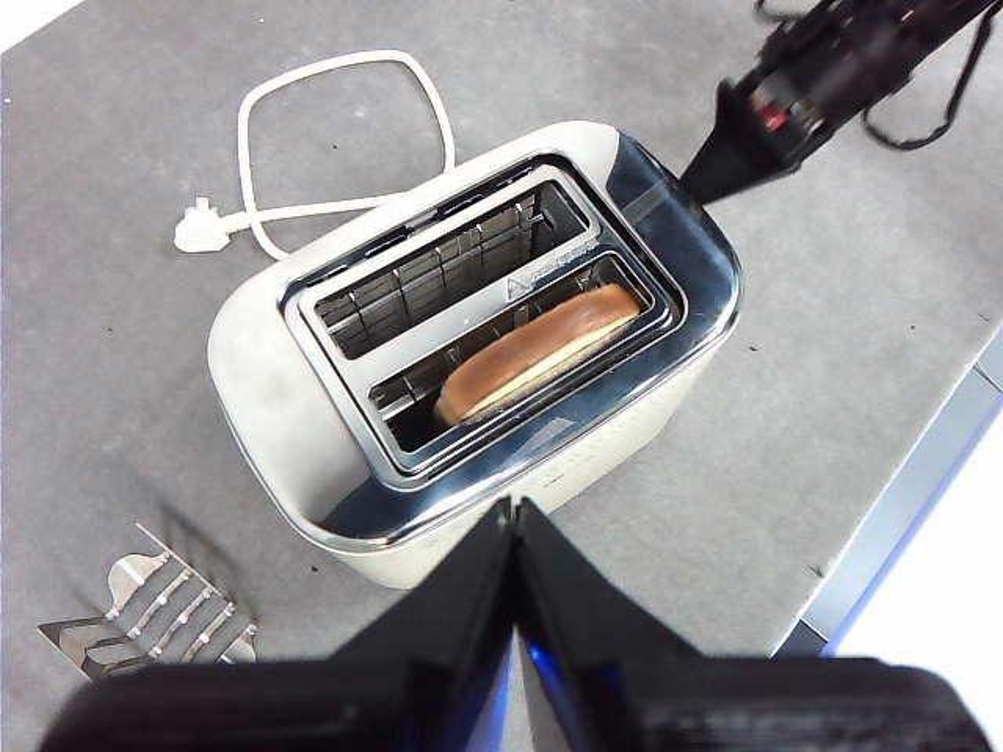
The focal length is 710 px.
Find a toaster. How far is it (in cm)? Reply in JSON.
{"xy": [381, 481], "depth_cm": 30.7}
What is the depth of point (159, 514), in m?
0.48
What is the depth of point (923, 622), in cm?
47.0
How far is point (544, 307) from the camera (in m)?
0.36
